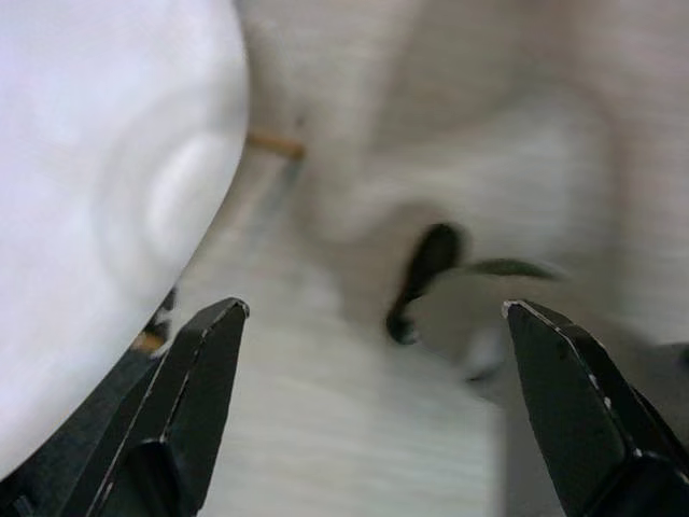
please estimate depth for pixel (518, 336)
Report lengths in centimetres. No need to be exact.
11 centimetres.

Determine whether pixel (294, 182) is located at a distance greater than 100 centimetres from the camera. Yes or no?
No.

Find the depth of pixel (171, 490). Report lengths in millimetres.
72 millimetres.

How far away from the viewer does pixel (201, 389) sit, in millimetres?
81 millimetres.

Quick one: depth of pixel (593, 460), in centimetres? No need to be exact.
8 centimetres.

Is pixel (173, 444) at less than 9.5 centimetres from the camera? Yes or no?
Yes.

